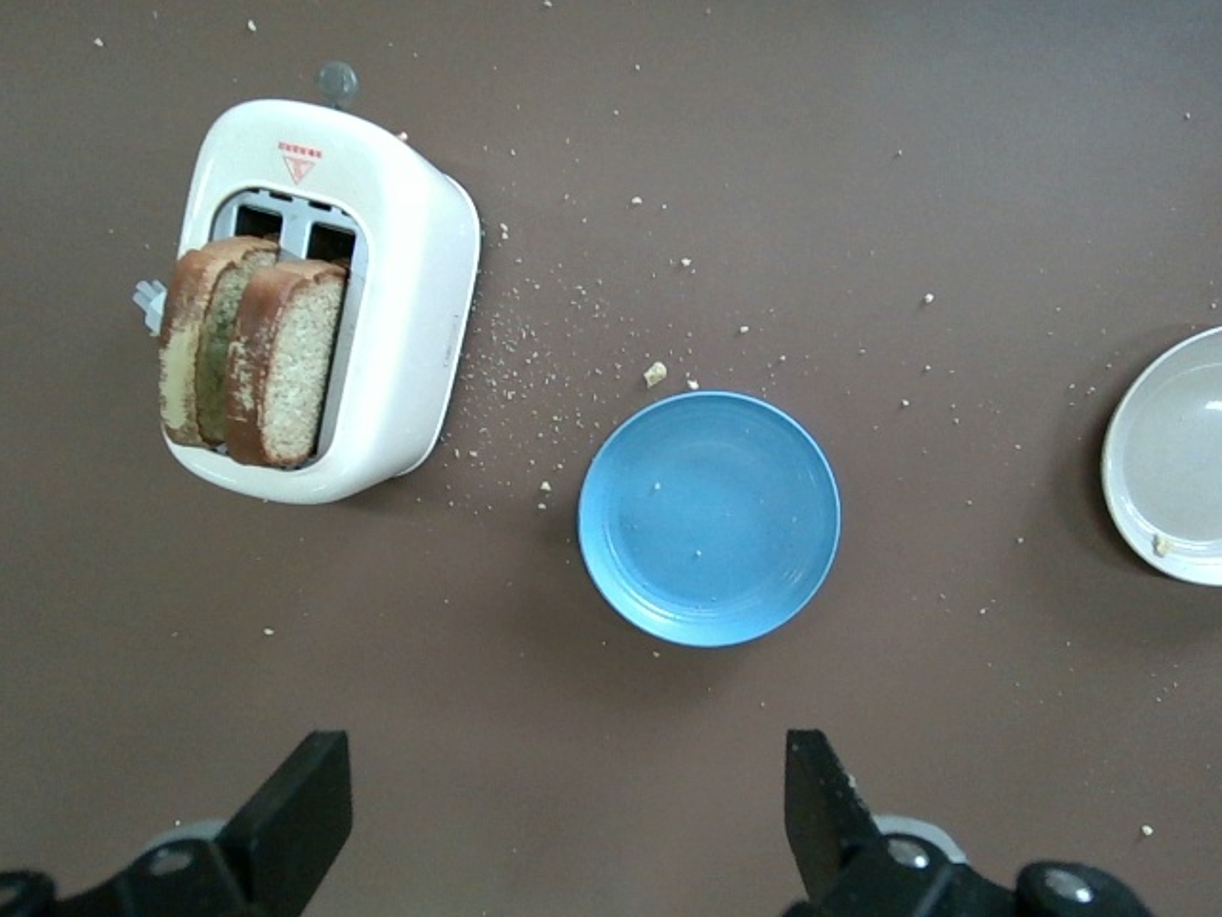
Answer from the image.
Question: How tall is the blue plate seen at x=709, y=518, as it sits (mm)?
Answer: about 21 millimetres

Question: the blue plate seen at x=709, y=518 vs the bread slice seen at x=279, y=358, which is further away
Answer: the blue plate

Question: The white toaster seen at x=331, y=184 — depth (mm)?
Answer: about 393 millimetres

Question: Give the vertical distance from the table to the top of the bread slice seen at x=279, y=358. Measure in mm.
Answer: about 233 millimetres

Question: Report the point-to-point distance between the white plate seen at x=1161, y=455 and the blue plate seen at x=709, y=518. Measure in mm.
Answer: about 350 millimetres

